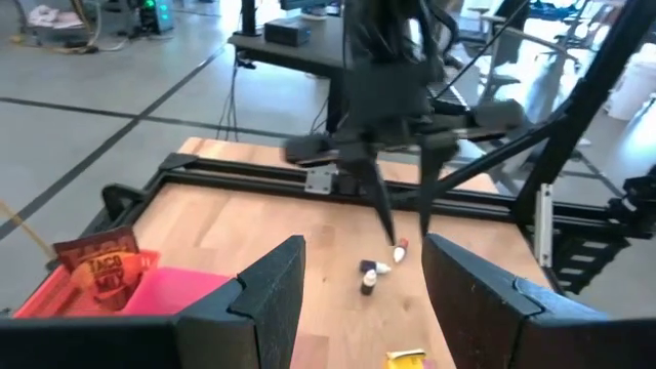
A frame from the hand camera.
measured depth of the surface at (339,264) (m) ... 0.54
measured depth of the surface at (27,98) (m) ... 2.56
measured depth of the surface at (128,49) (m) ... 3.69
measured depth of the surface at (112,71) (m) ... 3.16
measured depth of the surface at (350,180) (m) ... 0.66
measured depth of the surface at (8,124) (m) ... 2.25
the surface at (223,125) depth (from camera) (m) ... 2.57
